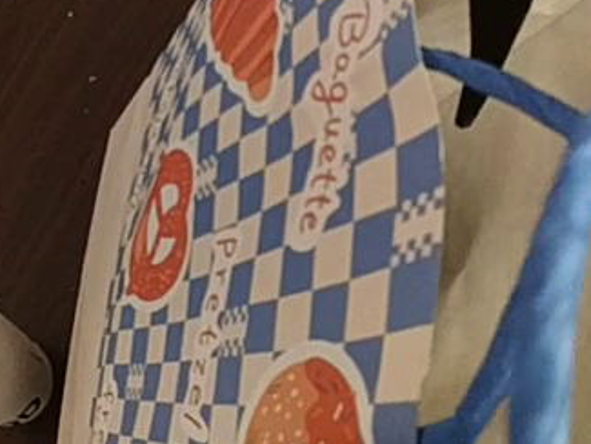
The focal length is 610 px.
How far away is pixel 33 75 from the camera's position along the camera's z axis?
0.490 meters

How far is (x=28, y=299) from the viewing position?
1.341 feet

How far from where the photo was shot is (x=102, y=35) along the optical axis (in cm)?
50.2

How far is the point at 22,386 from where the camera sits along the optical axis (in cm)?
33.4

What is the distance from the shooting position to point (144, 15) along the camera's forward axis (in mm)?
507

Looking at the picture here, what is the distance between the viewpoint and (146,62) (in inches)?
19.14

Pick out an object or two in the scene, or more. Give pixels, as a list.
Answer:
- blue handle [555,257]

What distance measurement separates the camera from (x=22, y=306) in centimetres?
40.7

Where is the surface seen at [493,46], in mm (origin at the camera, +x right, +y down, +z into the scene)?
(49, -43, 142)

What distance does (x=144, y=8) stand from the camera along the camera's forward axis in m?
0.511
